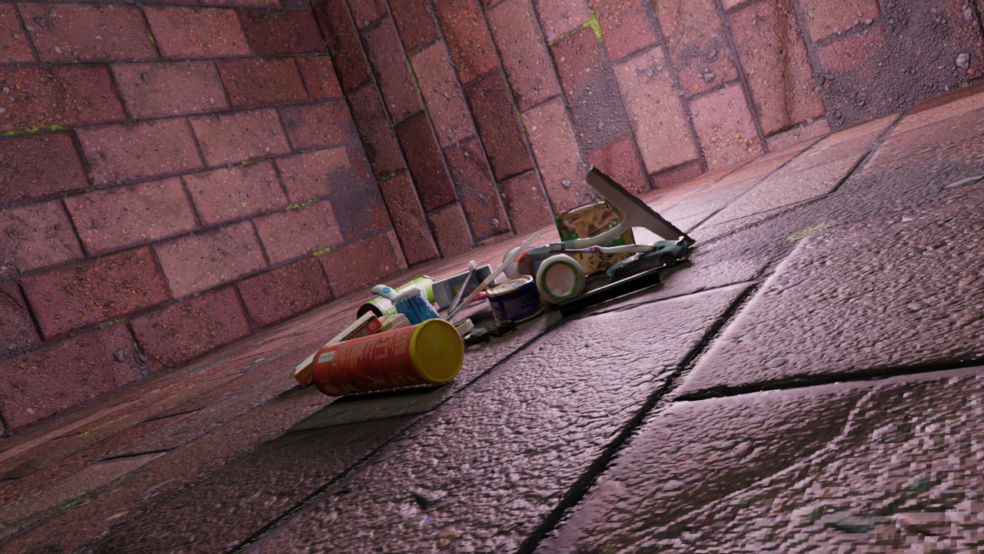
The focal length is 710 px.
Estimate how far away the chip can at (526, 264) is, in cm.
129.4
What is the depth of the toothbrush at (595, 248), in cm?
103.0
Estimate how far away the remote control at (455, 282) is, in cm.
147.4
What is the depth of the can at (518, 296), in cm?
103.2
